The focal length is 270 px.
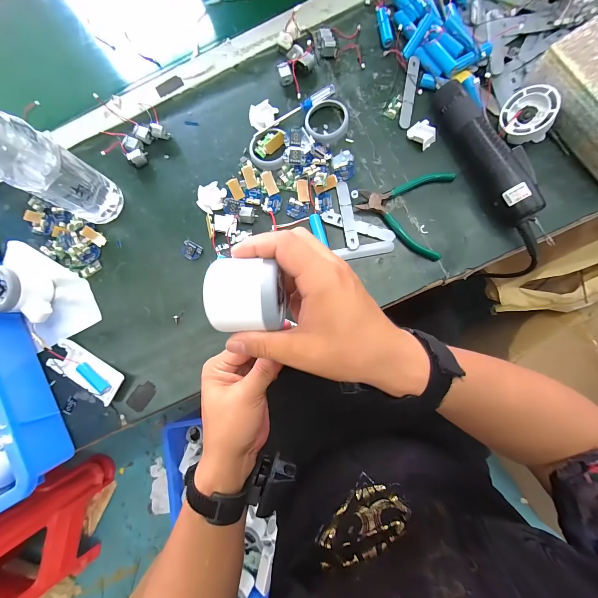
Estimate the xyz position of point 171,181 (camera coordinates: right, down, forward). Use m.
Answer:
(-0.181, -0.166, 0.390)

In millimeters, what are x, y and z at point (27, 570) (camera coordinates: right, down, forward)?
(-1016, 1016, 1027)

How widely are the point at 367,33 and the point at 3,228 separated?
1.956 ft

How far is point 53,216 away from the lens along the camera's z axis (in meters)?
0.397

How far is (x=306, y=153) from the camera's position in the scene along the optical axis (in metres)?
0.366

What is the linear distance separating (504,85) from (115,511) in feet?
5.390

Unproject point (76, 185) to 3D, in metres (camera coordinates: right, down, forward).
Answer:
(-0.258, -0.132, 0.318)

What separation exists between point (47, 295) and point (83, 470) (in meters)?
0.931

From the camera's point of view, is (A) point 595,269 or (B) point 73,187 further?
(A) point 595,269

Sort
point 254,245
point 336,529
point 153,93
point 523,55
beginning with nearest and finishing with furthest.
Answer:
1. point 254,245
2. point 336,529
3. point 523,55
4. point 153,93

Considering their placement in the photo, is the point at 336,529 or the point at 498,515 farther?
the point at 498,515

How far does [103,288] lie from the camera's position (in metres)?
0.380

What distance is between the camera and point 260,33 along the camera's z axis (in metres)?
0.400

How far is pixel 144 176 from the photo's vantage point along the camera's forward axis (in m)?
0.397

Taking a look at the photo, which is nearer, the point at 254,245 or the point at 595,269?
the point at 254,245

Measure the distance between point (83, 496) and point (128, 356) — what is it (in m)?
1.015

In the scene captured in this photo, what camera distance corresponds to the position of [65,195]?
12.44 inches

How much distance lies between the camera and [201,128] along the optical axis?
0.398 m

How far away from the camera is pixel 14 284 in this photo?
1.095 feet

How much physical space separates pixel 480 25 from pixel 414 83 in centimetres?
11.2

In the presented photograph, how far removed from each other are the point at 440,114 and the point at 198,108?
0.333 metres

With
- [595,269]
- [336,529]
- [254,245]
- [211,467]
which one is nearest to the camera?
[254,245]

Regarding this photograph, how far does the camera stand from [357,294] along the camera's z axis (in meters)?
0.201
